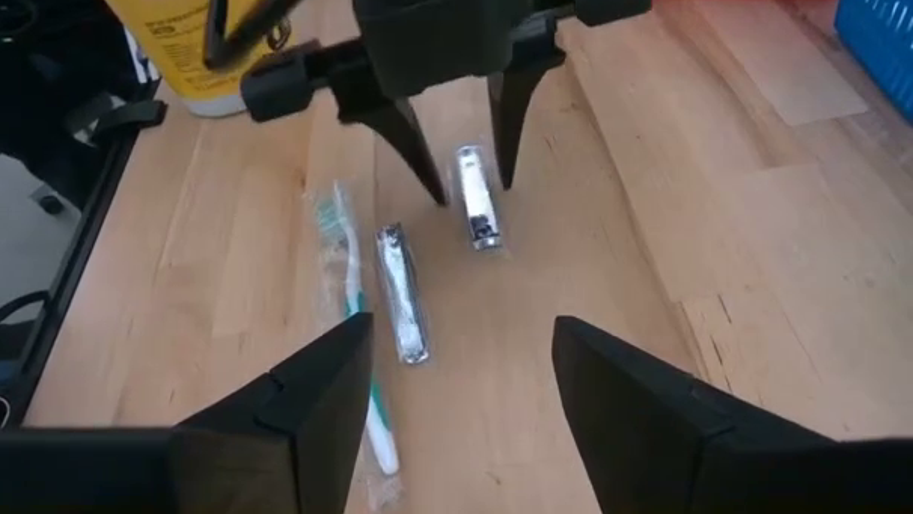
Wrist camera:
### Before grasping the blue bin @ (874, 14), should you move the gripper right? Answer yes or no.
yes

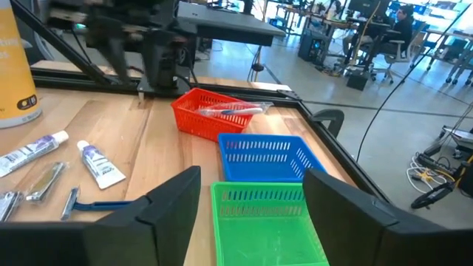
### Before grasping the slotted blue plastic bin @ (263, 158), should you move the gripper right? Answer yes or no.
yes

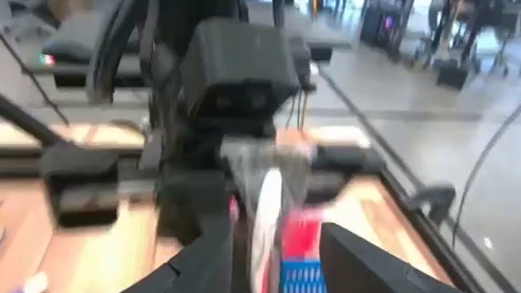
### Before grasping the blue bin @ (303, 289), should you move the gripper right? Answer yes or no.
yes

